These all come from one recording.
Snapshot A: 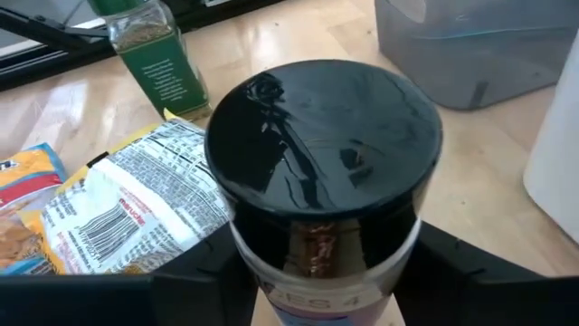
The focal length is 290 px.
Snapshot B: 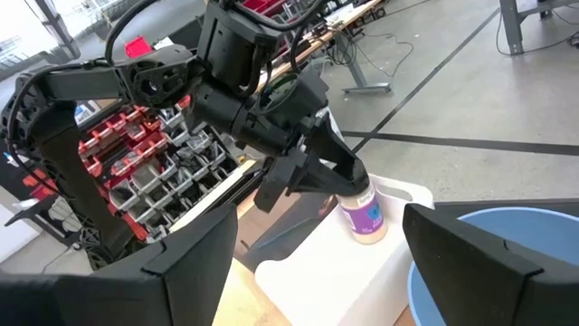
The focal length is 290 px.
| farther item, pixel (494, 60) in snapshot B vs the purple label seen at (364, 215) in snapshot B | pixel (494, 60) in snapshot B |
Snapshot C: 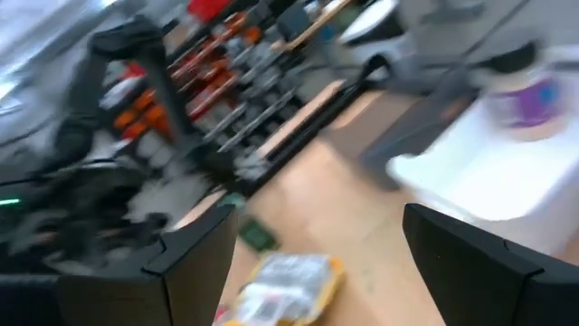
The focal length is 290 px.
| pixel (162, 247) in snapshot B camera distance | 7.1cm |
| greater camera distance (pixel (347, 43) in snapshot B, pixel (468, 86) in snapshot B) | pixel (347, 43) in snapshot B |
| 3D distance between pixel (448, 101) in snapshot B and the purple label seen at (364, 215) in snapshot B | 221.3cm |
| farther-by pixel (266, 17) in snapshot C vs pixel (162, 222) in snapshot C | 165.7cm |
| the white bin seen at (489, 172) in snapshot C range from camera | 32.0cm |
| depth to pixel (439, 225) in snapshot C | 8.5cm |
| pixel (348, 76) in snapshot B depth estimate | 378.0cm |
